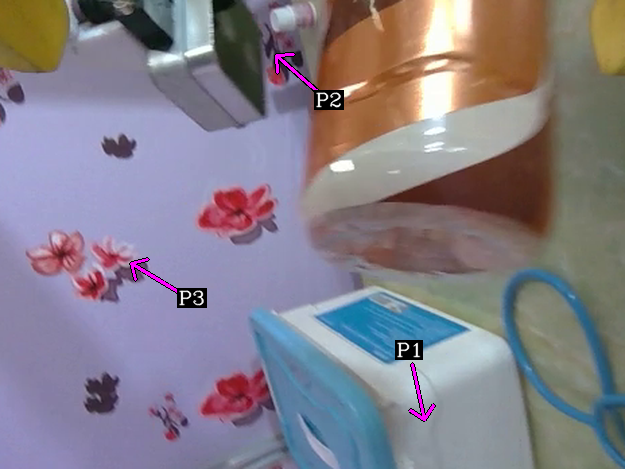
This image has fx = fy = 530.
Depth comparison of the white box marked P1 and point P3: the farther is point P3.
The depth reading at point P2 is 77.7 cm.
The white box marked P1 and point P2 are 55.5 cm apart.
